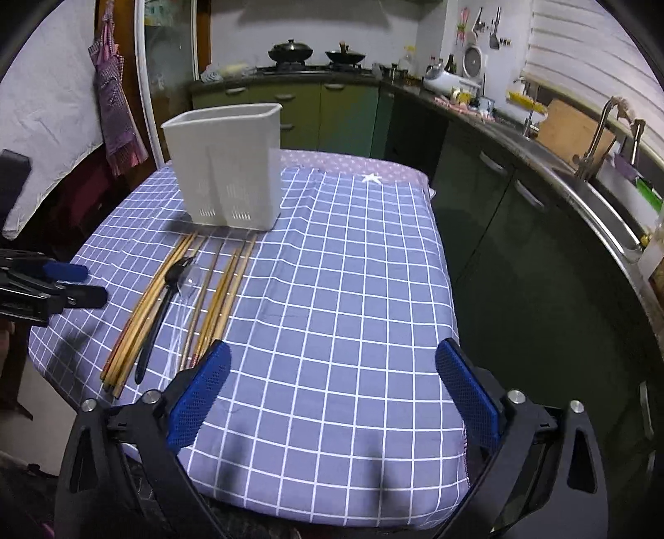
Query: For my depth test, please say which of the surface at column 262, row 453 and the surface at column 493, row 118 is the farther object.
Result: the surface at column 493, row 118
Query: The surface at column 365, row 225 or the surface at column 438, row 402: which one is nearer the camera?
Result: the surface at column 438, row 402
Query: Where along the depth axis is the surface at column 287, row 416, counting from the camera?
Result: 7.4 in
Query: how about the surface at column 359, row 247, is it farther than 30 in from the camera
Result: no
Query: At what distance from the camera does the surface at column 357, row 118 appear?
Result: 61.2 in
